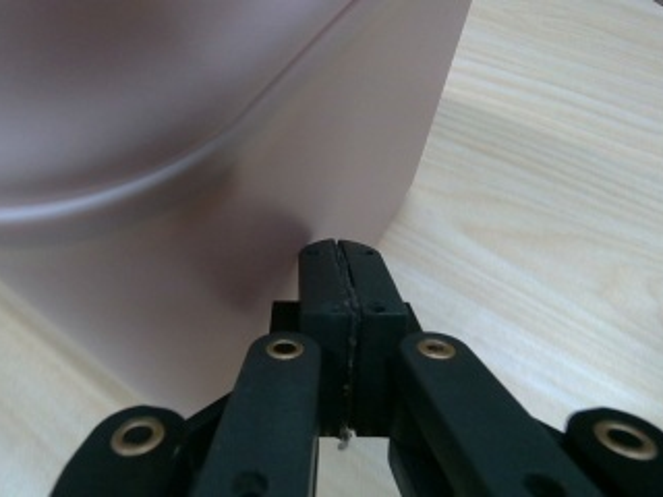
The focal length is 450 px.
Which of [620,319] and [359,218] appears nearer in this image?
[359,218]

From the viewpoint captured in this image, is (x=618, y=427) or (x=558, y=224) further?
(x=558, y=224)

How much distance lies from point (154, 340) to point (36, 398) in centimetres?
9.6

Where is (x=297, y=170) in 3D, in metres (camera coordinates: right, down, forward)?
(-0.007, -0.015, 0.086)

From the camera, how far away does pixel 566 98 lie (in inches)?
10.27

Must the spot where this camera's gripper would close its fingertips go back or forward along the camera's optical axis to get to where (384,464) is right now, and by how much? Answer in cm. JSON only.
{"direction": "forward", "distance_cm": 3.5}

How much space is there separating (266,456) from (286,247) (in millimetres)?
54

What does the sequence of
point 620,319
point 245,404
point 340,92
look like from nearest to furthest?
point 245,404, point 340,92, point 620,319

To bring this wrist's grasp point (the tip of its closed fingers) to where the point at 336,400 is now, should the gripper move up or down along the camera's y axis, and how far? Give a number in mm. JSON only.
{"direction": "down", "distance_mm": 21}

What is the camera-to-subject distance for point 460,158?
22.9 centimetres

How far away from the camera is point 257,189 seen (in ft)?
0.26

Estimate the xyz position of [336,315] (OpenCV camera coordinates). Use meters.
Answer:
(0.001, 0.012, 0.080)

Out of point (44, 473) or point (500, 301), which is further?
point (500, 301)

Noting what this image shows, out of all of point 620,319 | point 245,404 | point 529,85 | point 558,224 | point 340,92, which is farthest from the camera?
point 529,85

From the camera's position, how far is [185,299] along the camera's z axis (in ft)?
0.27

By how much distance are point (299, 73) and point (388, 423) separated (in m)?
0.06

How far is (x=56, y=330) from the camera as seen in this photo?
165mm

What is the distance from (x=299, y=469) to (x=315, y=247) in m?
0.07

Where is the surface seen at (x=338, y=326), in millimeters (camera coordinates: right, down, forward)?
(1, 14, 80)

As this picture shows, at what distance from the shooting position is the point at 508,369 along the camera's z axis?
16.9cm

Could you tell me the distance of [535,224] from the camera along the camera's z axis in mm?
208

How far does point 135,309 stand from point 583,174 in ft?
0.72

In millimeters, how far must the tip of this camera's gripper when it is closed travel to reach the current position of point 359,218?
50

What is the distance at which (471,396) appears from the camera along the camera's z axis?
6.3cm

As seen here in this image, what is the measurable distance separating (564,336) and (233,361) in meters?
0.13

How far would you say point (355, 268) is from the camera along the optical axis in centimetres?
9.8

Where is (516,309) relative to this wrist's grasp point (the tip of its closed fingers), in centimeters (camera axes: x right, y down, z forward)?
(7.3, 1.8, 7.1)
